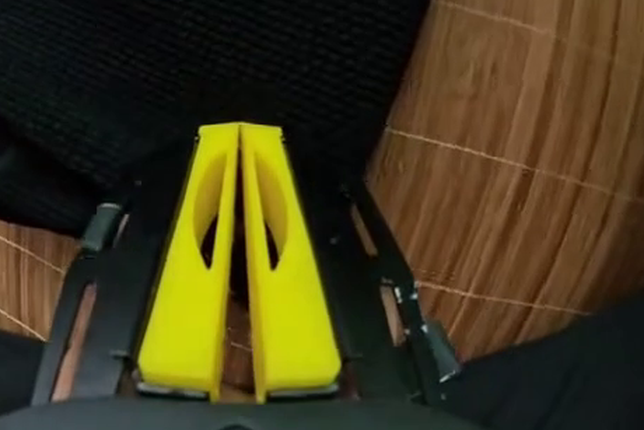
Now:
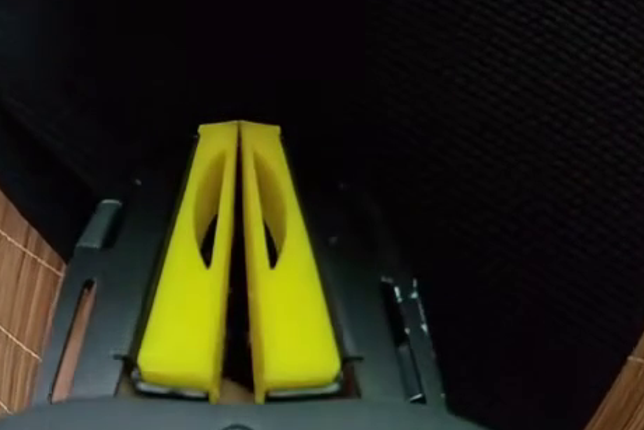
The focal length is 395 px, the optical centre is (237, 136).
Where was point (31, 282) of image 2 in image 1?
out of view
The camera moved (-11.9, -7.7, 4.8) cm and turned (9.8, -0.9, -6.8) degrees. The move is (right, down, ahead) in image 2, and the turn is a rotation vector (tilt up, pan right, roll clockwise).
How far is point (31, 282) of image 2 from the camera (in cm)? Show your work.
Same point in image 1: out of view, so can't triangulate
Depth by eye: about 24.6 cm
